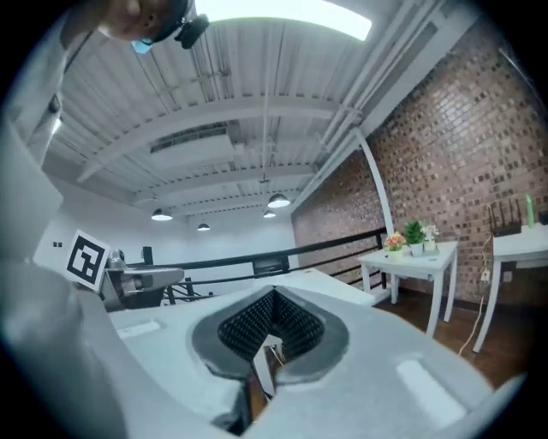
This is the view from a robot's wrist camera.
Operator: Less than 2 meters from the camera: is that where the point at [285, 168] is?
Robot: No.
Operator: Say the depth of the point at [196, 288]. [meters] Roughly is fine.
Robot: The camera sees the point at [196, 288] at a depth of 5.08 meters.
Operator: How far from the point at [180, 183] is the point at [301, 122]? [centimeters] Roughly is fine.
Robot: The vector from the point at [301, 122] to the point at [180, 183] has a length of 326 centimeters.
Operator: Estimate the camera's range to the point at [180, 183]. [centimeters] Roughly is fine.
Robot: The range from the camera to the point at [180, 183] is 295 centimeters.
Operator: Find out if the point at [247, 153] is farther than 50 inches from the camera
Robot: Yes.
